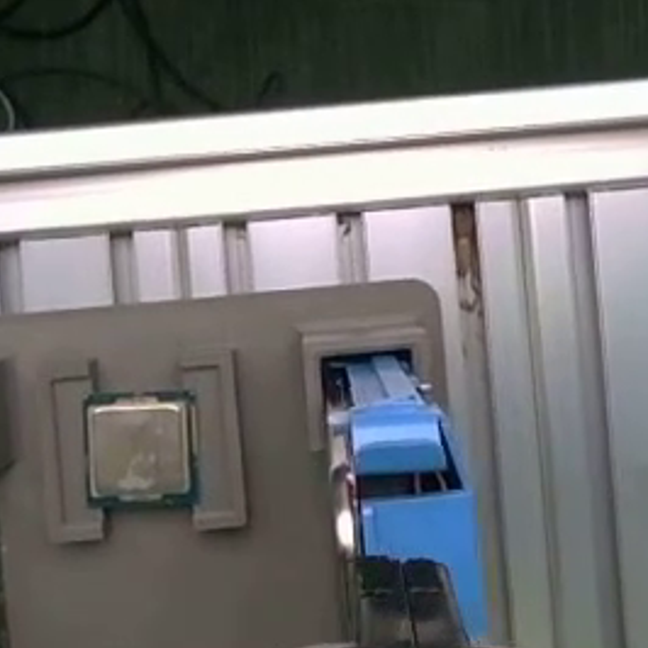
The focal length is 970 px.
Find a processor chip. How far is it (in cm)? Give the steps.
Position in the image: (137, 432)
Opposite edges: (140, 395), (140, 505)
Size in the image = 505 - 395 = 110 px
True size ≈ 3.6 cm
Distance = focal length · true size / size in the image = 970 · 3.6 / 110 = 31.7 cm
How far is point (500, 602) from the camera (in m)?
0.34
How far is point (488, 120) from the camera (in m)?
0.34
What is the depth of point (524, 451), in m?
0.34
